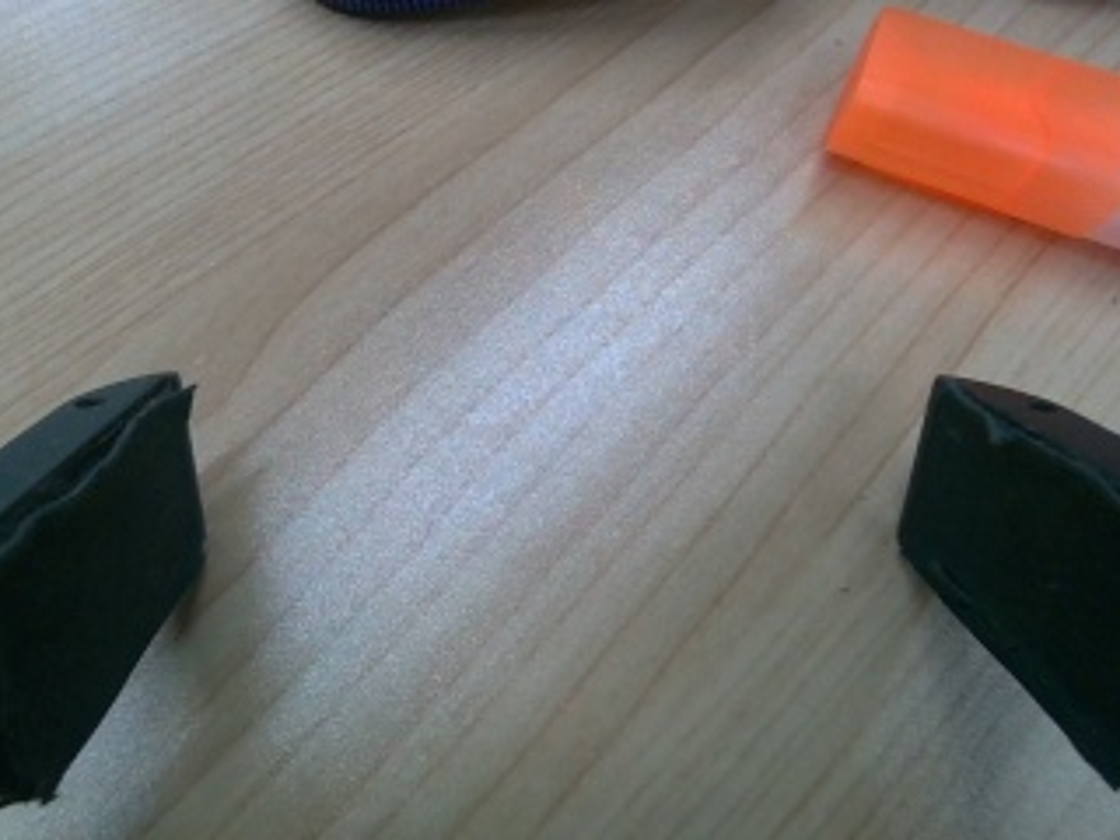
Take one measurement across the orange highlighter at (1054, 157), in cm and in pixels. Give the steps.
Real size ≈ 2.4 cm
Endpoints: (1033, 223), (1084, 63)
Size in pixels = sqrt((1084 - 1033)^2 + (223 - 63)^2) = 168 px
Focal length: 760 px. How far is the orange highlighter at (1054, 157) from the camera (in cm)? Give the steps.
Depth = focal length * real size / size in pixels = 760 * 2.4 / 168 = 10.9 cm
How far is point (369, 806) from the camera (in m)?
0.086
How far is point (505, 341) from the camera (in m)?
0.110
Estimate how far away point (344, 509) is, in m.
0.100
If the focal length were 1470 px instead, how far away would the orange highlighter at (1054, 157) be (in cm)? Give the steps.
Depth = focal length * real size / size in pixels = 1470 * 2.4 / 168 = 21.0 cm
